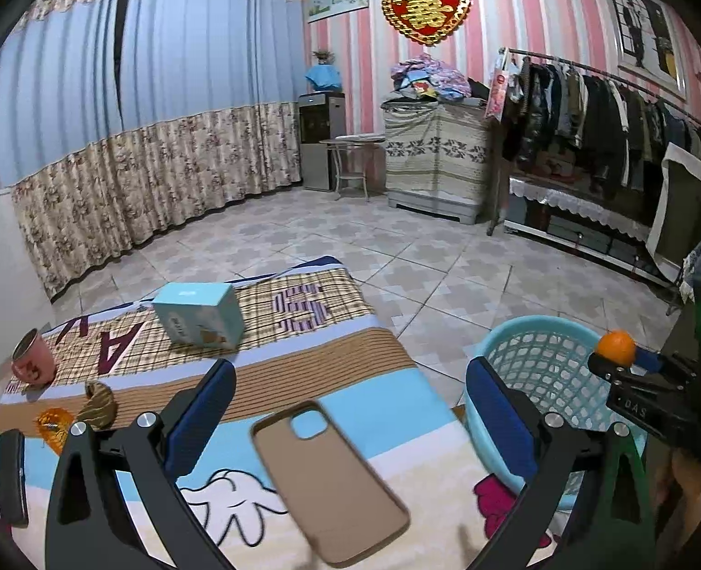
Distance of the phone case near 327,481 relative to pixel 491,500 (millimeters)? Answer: About 136 millimeters, straight-line.
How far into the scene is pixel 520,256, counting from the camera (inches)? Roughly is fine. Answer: Around 59 inches.
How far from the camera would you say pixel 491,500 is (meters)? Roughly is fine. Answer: Close to 0.16 meters.
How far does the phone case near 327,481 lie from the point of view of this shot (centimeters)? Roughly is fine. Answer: 19 centimeters.
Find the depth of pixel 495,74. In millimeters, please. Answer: Looks like 1229 millimeters.
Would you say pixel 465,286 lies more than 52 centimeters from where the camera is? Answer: Yes.
